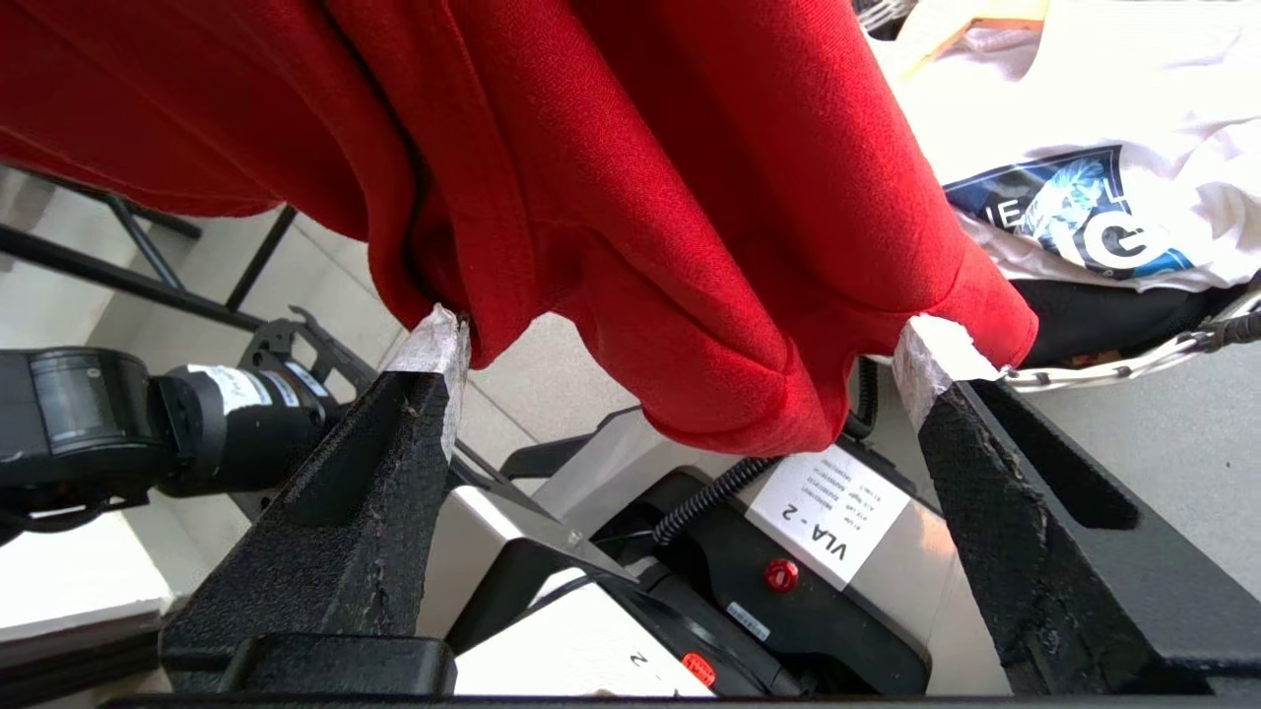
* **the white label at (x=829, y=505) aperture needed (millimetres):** 101
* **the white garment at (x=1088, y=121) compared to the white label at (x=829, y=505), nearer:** white garment
